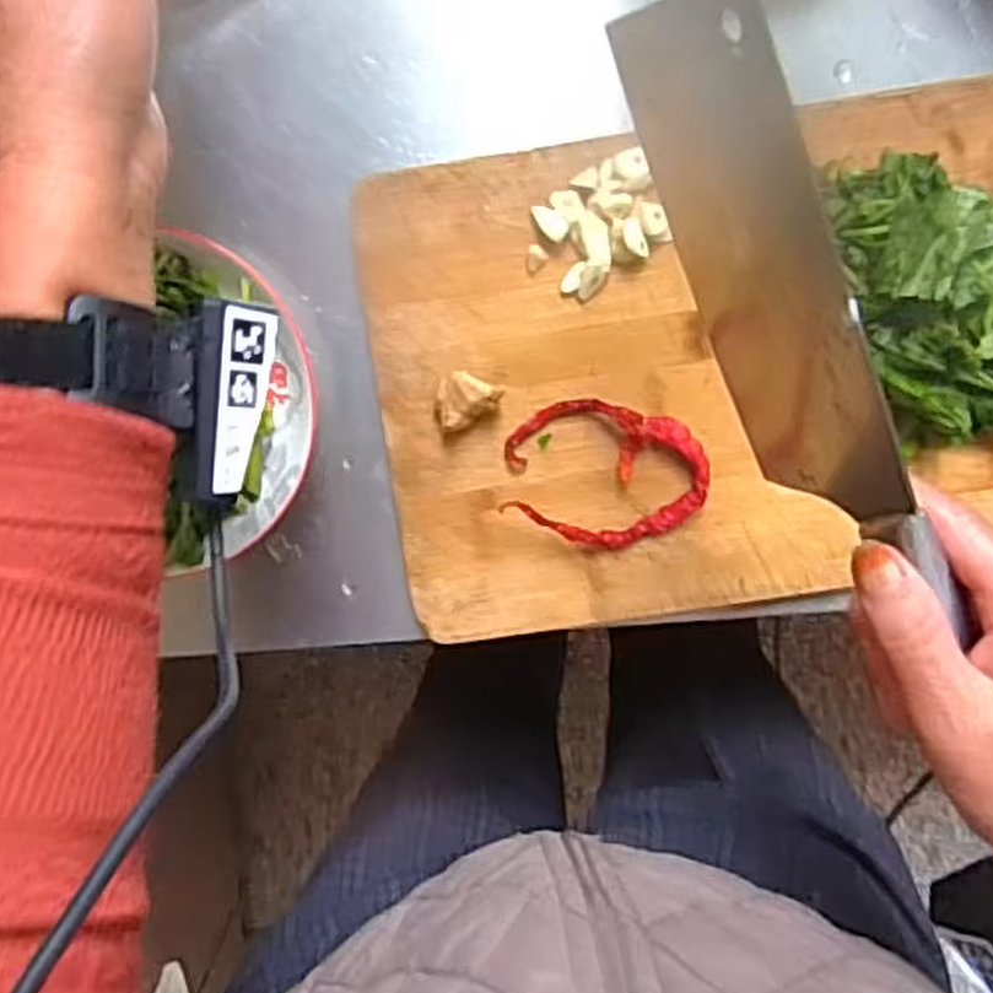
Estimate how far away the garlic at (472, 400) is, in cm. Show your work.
Endpoints: (434, 405), (499, 405)
Real size ≈ 2.9 cm
Size in the image = 499 - 434 = 65 px
Focal length ≈ 970 px
Distance from the camera = focal length × real size / size in the image = 970 × 2.9 / 65 = 43.3 cm
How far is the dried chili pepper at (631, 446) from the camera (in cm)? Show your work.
Endpoints: (506, 466), (710, 466)
Real size ≈ 9.1 cm
Size in the image = 710 - 506 = 204 px
Distance from the camera = focal length × real size / size in the image = 970 × 9.1 / 204 = 43.3 cm
